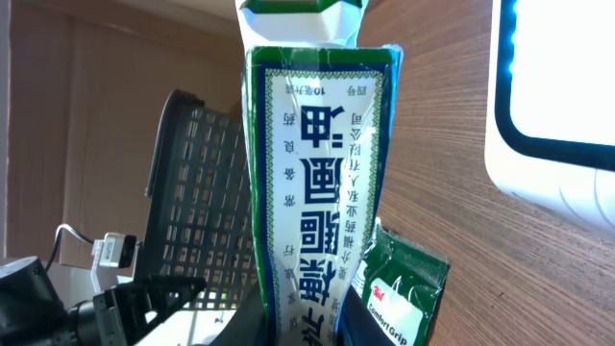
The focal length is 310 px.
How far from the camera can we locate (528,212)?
163 mm

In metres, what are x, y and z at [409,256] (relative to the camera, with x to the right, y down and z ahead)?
(0.085, 0.068, 0.250)

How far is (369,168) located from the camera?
0.205 ft

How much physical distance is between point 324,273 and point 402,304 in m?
0.197

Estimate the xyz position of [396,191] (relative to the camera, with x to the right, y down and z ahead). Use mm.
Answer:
(88, 19, 298)

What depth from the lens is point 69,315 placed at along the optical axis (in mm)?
350

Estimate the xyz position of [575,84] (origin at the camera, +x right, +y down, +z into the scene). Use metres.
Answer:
(0.073, -0.024, 0.083)

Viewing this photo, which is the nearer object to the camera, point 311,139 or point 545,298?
point 311,139

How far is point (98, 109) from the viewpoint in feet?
2.509

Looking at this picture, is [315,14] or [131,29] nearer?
[315,14]

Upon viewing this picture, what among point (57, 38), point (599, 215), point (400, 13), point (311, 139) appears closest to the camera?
point (311, 139)

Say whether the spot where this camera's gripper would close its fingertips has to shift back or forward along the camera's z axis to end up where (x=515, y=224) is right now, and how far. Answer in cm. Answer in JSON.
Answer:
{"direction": "forward", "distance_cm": 7.4}

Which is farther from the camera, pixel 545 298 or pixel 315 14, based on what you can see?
pixel 545 298

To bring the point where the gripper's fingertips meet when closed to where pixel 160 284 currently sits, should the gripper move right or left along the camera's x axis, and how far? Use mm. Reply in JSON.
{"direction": "left", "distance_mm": 169}

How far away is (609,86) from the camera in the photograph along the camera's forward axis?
75 millimetres

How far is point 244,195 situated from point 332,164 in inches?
19.41

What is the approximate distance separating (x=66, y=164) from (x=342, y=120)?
0.933m

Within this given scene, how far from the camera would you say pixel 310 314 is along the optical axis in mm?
69

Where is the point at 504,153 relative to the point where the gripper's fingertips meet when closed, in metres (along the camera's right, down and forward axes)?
(0.071, -0.041, 0.014)

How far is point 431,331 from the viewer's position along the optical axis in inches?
8.31

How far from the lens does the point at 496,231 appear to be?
180mm

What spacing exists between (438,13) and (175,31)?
0.679 meters

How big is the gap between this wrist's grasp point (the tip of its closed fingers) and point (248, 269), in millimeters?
507

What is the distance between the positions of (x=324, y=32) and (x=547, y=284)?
0.162 meters

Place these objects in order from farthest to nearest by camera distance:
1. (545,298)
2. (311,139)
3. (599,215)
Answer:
(545,298) > (599,215) > (311,139)

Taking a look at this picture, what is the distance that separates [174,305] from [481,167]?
35.4 cm

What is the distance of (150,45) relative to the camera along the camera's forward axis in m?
0.759
